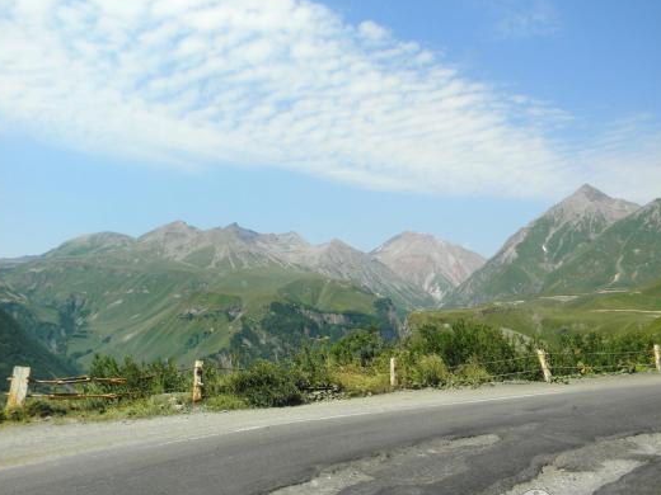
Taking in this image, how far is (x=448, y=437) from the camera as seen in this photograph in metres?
10.1

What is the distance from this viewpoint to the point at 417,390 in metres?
20.8

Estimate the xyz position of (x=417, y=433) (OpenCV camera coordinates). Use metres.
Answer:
(1.67, 3.58, 10.50)

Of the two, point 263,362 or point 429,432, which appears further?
point 263,362

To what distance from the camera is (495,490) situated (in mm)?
7013

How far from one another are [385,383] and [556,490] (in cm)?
1383

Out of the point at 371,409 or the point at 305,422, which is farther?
the point at 371,409

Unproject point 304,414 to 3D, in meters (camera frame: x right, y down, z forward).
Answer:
(-0.68, 4.40, 14.33)

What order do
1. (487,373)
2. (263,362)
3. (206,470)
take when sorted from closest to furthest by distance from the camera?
(206,470) → (263,362) → (487,373)

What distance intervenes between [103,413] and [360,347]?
12.0m

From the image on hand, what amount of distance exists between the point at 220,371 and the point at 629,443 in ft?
45.4

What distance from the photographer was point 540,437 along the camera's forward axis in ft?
32.8

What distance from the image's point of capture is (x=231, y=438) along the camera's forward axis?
10.7 m

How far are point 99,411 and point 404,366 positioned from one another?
1168cm

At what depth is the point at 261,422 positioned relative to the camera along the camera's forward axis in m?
13.0

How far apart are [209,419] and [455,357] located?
12.9 meters

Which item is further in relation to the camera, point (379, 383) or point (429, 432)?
point (379, 383)

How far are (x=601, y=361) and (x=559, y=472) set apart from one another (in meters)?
23.5

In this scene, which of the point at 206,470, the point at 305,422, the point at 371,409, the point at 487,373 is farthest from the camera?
the point at 487,373

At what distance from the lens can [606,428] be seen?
1069 centimetres

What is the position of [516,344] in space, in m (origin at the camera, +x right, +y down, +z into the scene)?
(9.37, 4.92, 27.64)

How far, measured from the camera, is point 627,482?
7.37m

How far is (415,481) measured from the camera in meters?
7.33
